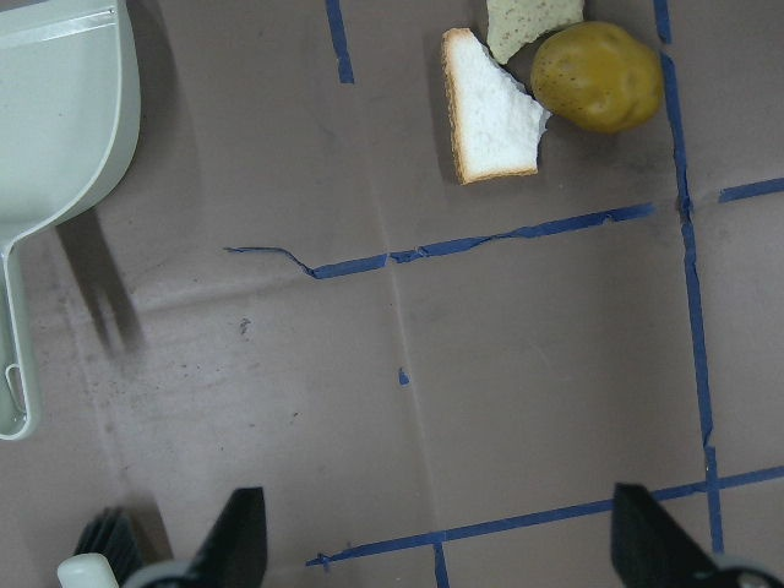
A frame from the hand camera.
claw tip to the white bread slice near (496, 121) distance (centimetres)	32.0
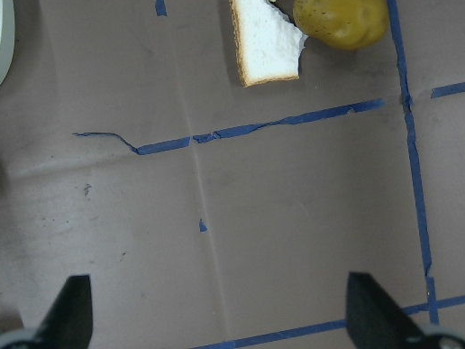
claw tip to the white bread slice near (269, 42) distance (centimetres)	31.2
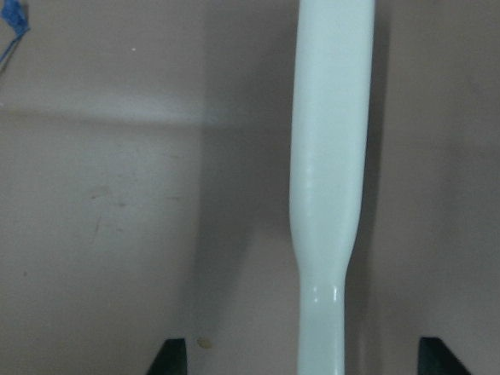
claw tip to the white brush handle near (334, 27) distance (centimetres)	15.5
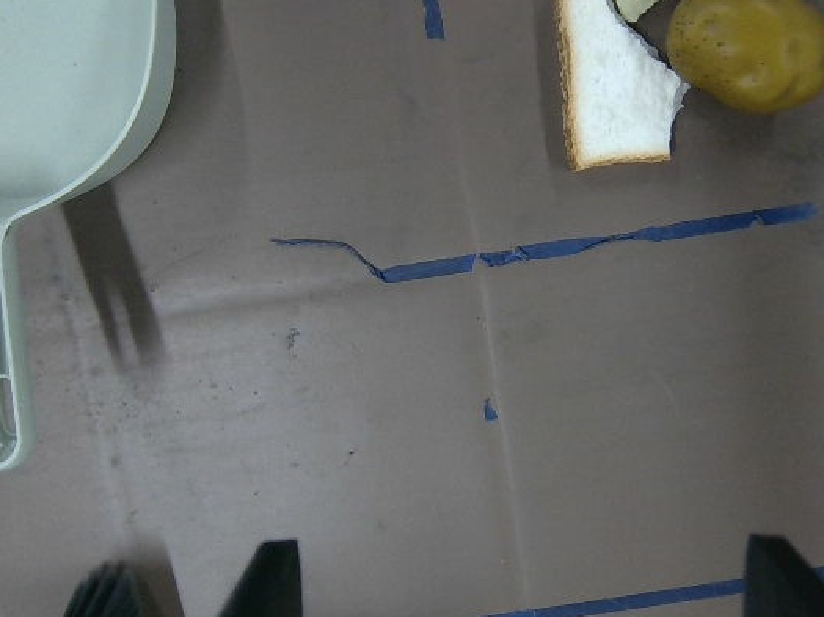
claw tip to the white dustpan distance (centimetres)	42.9
